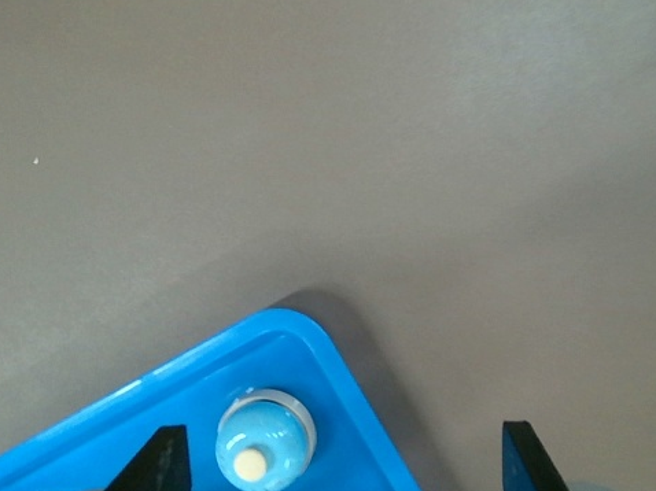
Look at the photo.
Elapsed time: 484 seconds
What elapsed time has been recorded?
484 seconds
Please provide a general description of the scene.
A bright blue tray with a rounded corner rests on a plain greyish-brown surface. A translucent light blue object with a pale knob sits inside the tray near that corner. Dark gripper fingers are visible at the lower edge of the view.
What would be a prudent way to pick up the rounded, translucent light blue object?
It should be gripped gently around its sides, without pressing on the pale knob.
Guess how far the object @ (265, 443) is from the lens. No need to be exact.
The object @ (265, 443) sits about 13 in away.
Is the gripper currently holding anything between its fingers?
No, nothing appears to be held.
